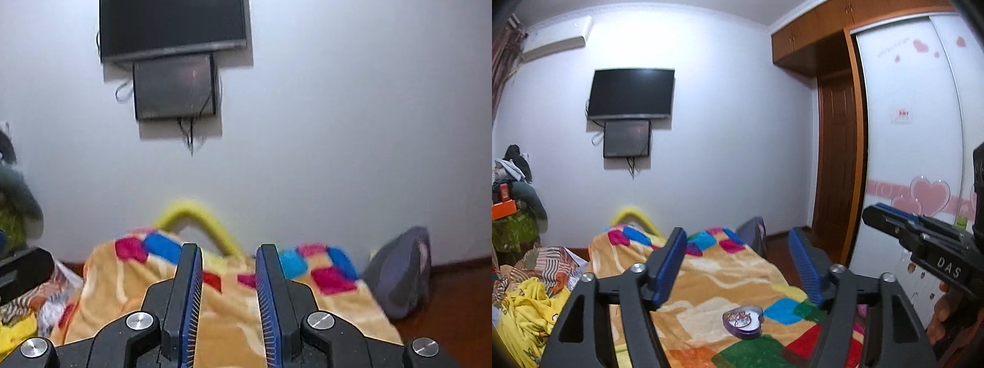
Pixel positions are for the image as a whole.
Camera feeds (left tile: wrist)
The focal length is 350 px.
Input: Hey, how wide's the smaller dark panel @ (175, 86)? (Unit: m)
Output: 0.38 m
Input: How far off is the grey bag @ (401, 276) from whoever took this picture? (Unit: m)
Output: 1.35 m
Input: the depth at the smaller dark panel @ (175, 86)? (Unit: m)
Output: 1.54 m
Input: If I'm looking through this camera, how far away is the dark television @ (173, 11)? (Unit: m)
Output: 1.48 m
